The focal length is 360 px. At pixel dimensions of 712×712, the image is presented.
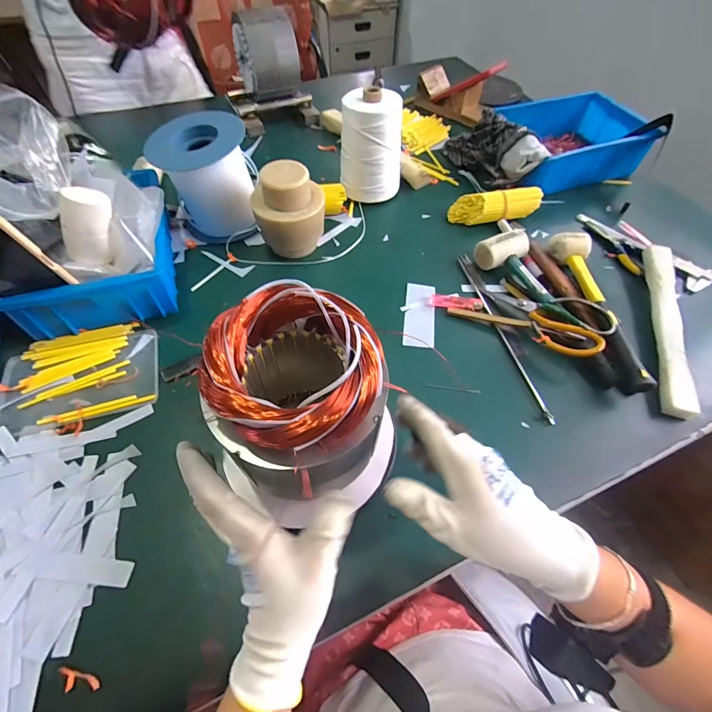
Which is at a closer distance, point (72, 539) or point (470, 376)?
point (72, 539)

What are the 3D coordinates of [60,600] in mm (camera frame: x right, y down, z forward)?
(-275, 228, 339)

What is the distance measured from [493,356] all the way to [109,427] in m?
0.50

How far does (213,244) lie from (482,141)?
56.9cm

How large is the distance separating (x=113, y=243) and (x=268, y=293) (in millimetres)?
335

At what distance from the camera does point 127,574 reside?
356 mm

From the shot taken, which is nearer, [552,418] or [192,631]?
[192,631]

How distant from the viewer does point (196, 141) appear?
0.57 metres

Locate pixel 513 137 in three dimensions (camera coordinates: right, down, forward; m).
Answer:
(0.297, -0.412, 0.688)

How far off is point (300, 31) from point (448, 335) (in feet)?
5.23

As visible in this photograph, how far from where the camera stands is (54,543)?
0.36m

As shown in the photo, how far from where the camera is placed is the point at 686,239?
0.73 metres

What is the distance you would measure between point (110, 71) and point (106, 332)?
0.80m

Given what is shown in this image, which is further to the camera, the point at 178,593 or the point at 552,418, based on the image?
the point at 552,418

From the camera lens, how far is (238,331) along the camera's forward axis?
29.6 centimetres

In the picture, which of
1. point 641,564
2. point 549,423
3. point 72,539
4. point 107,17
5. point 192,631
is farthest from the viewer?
point 641,564

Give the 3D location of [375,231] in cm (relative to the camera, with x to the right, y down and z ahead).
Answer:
(3.5, -22.5, 66.0)

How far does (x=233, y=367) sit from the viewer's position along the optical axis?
0.948 feet

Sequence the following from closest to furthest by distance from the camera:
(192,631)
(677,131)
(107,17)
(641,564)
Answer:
(192,631) < (107,17) < (641,564) < (677,131)

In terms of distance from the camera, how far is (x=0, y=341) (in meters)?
0.48

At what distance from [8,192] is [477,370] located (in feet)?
2.02

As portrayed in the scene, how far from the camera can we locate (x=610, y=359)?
1.631 ft

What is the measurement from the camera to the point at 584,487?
41.6 centimetres
